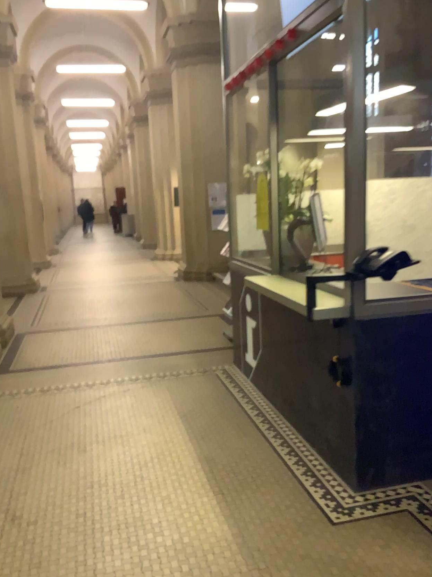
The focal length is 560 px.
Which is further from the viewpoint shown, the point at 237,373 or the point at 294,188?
the point at 237,373

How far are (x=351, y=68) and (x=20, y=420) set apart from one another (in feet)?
10.3

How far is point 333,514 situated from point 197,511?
25.8 inches

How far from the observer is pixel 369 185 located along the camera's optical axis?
274cm

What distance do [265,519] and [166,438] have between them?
44.2 inches

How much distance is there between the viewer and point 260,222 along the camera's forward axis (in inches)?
163

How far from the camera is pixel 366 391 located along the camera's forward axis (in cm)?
284

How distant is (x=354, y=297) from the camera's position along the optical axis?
8.97 ft

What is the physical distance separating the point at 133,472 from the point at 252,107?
8.57 feet

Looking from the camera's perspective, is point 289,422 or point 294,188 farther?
point 294,188

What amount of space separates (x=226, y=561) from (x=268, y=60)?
9.70 ft

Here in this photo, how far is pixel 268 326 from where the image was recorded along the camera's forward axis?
164 inches

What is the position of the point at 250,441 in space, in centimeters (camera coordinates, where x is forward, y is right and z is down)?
(354, 22, 97)

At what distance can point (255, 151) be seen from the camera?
4080mm

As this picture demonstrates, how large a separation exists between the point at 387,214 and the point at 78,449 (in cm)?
232

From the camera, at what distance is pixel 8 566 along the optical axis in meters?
2.40

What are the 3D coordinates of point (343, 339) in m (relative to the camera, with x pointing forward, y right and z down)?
(2.89, 0.66, 0.26)

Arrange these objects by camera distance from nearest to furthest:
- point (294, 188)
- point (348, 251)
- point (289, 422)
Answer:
point (348, 251), point (289, 422), point (294, 188)

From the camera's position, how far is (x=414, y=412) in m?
2.91

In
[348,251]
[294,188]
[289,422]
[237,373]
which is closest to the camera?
[348,251]

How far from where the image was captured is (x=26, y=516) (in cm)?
277

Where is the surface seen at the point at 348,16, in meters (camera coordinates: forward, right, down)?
(2.56, 0.61, -1.24)

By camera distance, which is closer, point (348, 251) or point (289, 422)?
point (348, 251)
